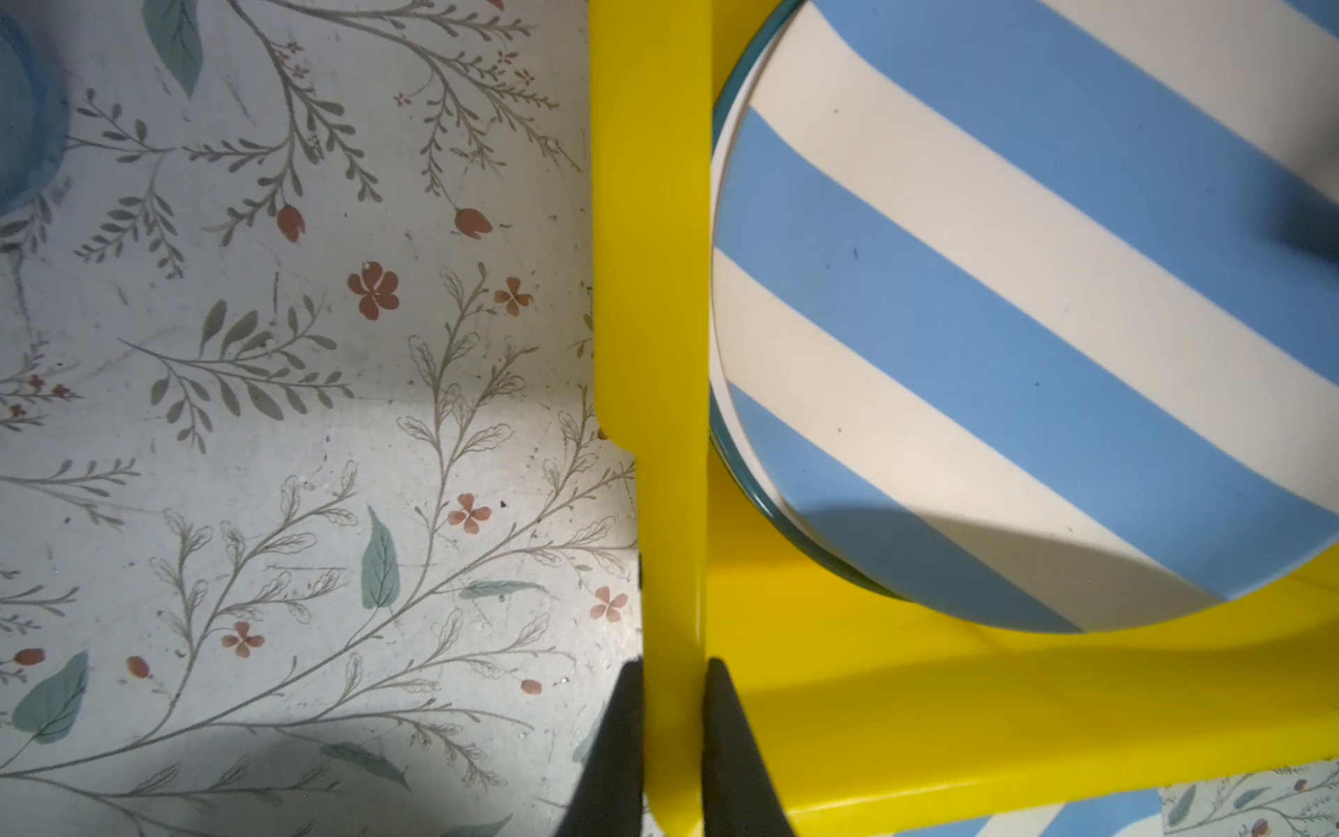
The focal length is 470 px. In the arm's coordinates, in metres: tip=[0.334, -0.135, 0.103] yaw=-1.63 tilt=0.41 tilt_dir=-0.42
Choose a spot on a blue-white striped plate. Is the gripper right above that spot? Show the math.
Blue-white striped plate: at (1025, 277)
Going straight down, the gripper lands at: (666, 690)
Offset right in the image ≈ 0.112 m
Offset up in the image ≈ 0.086 m
Image right, in the arm's axes = (cos(yaw), sin(yaw)) = (cos(-1.63), sin(-1.63)) = (-0.059, -0.998)
Image up, in the arm's axes = (-sin(yaw), cos(yaw)) = (0.998, -0.059)
Move = offset right × image right + offset up × image up = 0.112 × (-0.059, -0.998) + 0.086 × (0.998, -0.059) = (0.079, -0.117) m
Target = tip + move = (0.334, -0.135) + (0.079, -0.117) = (0.413, -0.252) m
Length of the move = √(0.079² + (-0.117)²) = 0.141 m
Lined up (within 0.02 m)? 0.141 ≥ 0.02, so no
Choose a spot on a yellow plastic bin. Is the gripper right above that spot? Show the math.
Yellow plastic bin: at (923, 719)
Going straight down, the gripper lands at: (666, 690)
Offset right in the image ≈ 0.064 m
Offset up in the image ≈ -0.019 m
Image right, in the arm's axes = (cos(yaw), sin(yaw)) = (cos(-1.63), sin(-1.63)) = (-0.059, -0.998)
Image up, in the arm's axes = (-sin(yaw), cos(yaw)) = (0.998, -0.059)
Move = offset right × image right + offset up × image up = 0.064 × (-0.059, -0.998) + (-0.019) × (0.998, -0.059) = (-0.023, -0.063) m
Target = tip + move = (0.334, -0.135) + (-0.023, -0.063) = (0.311, -0.198) m
Length of the move = √((-0.023)² + (-0.063)²) = 0.067 m
Lined up (within 0.02 m)? 0.067 ≥ 0.02, so no
